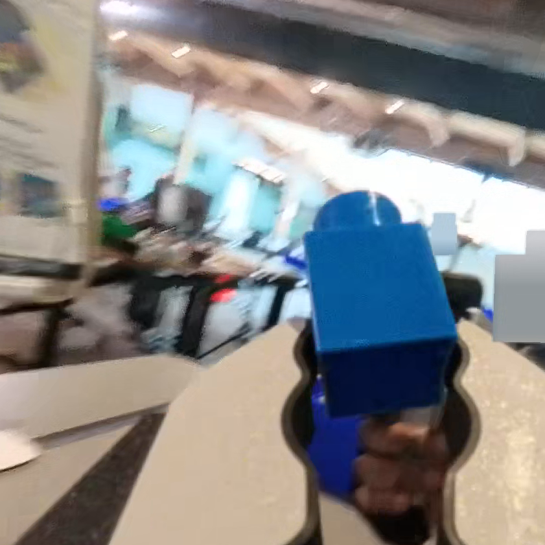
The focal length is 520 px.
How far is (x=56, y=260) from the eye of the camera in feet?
1.799

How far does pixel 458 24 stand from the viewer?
388.5 centimetres

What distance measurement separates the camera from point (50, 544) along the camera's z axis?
72 millimetres

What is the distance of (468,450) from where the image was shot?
0.257ft

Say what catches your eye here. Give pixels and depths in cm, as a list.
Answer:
- single-stud blue block (379, 314): 11.3 cm

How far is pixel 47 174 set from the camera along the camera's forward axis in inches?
21.26
